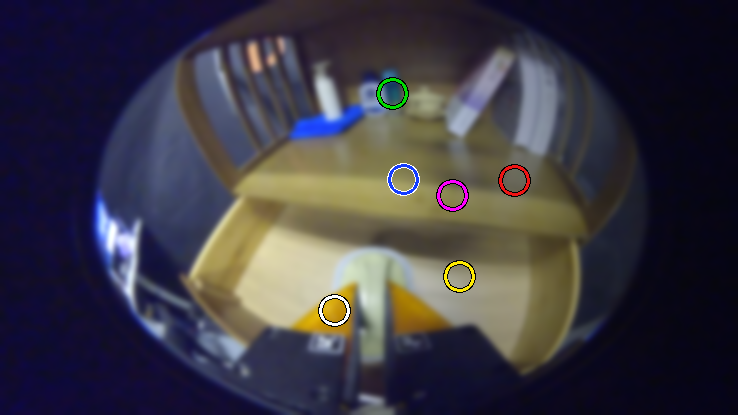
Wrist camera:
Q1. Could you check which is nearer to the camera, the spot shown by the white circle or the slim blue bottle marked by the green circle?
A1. the spot shown by the white circle

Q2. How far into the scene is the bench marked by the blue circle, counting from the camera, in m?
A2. 0.208 m

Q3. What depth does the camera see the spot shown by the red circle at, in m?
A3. 0.181 m

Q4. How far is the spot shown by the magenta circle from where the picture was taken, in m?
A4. 0.179 m

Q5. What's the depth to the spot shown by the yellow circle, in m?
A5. 0.223 m

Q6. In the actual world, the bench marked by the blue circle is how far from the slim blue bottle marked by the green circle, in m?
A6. 0.288 m

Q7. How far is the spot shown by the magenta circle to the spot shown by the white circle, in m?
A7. 0.160 m

